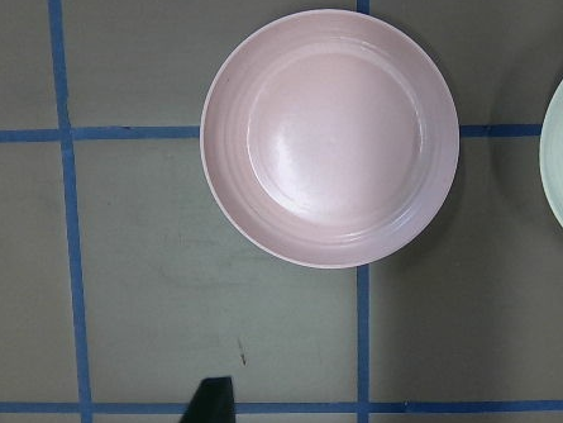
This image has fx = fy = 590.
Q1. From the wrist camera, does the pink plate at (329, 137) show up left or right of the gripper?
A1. Should be left.

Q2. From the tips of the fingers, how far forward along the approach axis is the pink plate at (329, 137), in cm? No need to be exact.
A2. Estimated 33 centimeters.

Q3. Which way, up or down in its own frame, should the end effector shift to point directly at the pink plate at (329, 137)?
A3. The gripper should go up.

